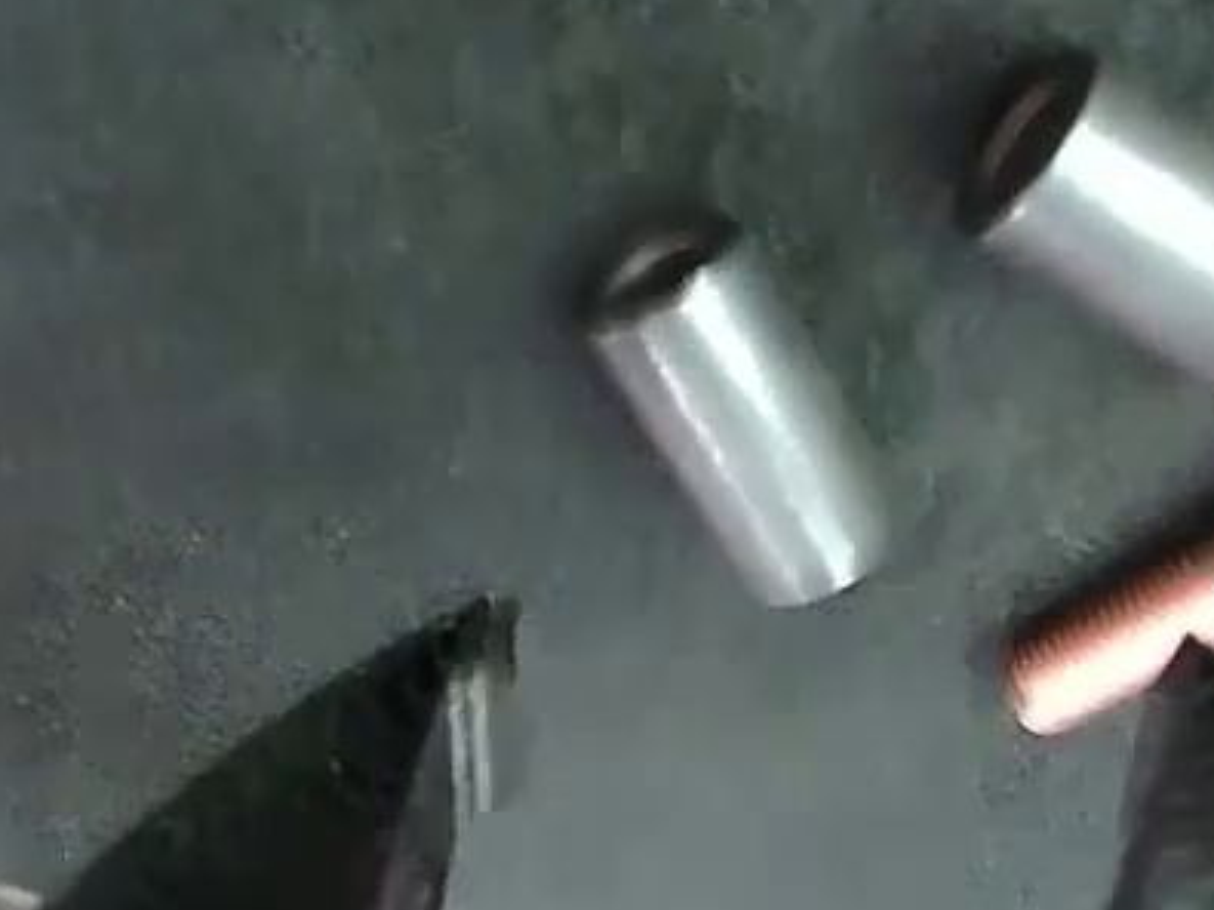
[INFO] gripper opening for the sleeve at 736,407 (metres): 0.02
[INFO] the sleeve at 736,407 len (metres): 0.04
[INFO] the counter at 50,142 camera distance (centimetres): 14
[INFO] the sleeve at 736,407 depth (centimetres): 14
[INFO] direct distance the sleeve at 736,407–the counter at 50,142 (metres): 0.07
